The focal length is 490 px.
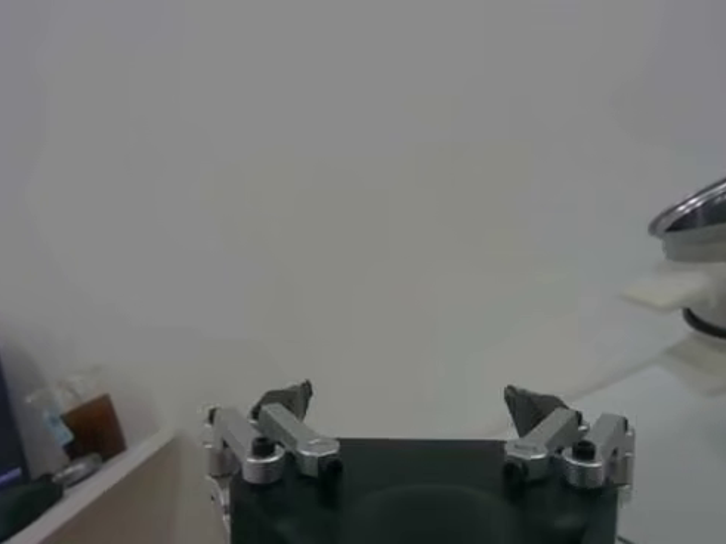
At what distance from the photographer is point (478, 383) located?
0.66 m

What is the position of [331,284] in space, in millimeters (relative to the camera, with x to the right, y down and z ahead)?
(-42, 17, 674)

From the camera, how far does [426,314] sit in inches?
26.13

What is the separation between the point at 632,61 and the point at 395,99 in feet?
1.02

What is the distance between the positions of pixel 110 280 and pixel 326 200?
328mm

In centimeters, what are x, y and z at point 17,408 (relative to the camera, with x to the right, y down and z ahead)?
(-49.7, 19.7, 72.3)

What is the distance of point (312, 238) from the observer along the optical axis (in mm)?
671

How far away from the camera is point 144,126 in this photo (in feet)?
2.24

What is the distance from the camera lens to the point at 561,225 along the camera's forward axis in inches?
25.00

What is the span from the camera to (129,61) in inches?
26.73

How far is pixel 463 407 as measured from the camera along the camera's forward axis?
2.192 feet

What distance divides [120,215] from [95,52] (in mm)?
223

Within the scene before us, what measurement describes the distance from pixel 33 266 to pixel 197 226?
9.84 inches

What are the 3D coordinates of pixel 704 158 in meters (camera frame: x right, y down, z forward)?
(0.445, -0.147, 0.604)

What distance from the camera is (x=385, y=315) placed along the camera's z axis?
670 millimetres

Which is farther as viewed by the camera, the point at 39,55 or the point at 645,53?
the point at 39,55

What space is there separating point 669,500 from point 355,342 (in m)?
0.40

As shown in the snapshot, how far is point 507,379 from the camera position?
659mm

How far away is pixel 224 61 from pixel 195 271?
0.944ft

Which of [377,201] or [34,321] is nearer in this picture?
[377,201]
